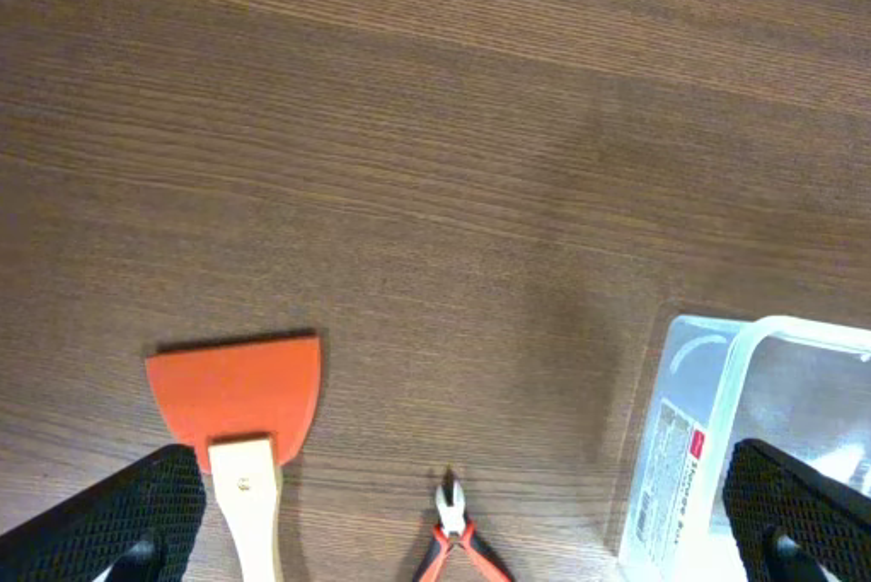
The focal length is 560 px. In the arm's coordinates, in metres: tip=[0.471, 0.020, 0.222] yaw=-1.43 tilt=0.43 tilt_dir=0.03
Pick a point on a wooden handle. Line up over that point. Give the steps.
Wooden handle: pixel (241, 459)
Spot straight below the gripper: (446, 321)
Offset right in the picture ≈ -0.114 m
Offset up in the picture ≈ -0.077 m
Picture right, in the arm's axes = (cos(yaw), sin(yaw)) = (cos(-1.43), sin(-1.43)) = (0.140, -0.990)
Picture up, in the arm's axes = (-sin(yaw), cos(yaw)) = (0.990, 0.140)
Move = offset right * picture right + offset up * picture up = -0.114 * (0.140, -0.990) + (-0.077) * (0.990, 0.140) = (-0.092, 0.102) m
New position = tip + move = (0.471, 0.020) + (-0.092, 0.102) = (0.379, 0.122) m
Distance to move = sqrt((-0.092)^2 + 0.102^2) = 0.137 m
Lined up before moving (within 0.02 m)? 0.137 >= 0.02, so no
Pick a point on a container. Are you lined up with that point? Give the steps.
Container: pixel (863, 400)
Spot straight below the gripper: (446, 321)
Offset right in the picture ≈ 0.263 m
Offset up in the picture ≈ -0.048 m
Picture right, in the arm's axes = (cos(yaw), sin(yaw)) = (cos(-1.43), sin(-1.43)) = (0.140, -0.990)
Picture up, in the arm's axes = (-sin(yaw), cos(yaw)) = (0.990, 0.140)
Move = offset right * picture right + offset up * picture up = 0.263 * (0.140, -0.990) + (-0.048) * (0.990, 0.140) = (-0.011, -0.267) m
New position = tip + move = (0.471, 0.020) + (-0.011, -0.267) = (0.460, -0.247) m
Distance to move = sqrt((-0.011)^2 + (-0.267)^2) = 0.267 m
Lined up (within 0.02 m)? 0.267 >= 0.02, so no
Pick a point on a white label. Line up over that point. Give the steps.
White label: pixel (677, 436)
Spot straight below the gripper: (446, 321)
Offset right in the picture ≈ 0.117 m
Offset up in the picture ≈ -0.051 m
Picture right, in the arm's axes = (cos(yaw), sin(yaw)) = (cos(-1.43), sin(-1.43)) = (0.140, -0.990)
Picture up, in the arm's axes = (-sin(yaw), cos(yaw)) = (0.990, 0.140)
Move = offset right * picture right + offset up * picture up = 0.117 * (0.140, -0.990) + (-0.051) * (0.990, 0.140) = (-0.034, -0.123) m
New position = tip + move = (0.471, 0.020) + (-0.034, -0.123) = (0.437, -0.103) m
Distance to move = sqrt((-0.034)^2 + (-0.123)^2) = 0.128 m
Lined up before moving (within 0.02 m)? 0.128 >= 0.02, so no
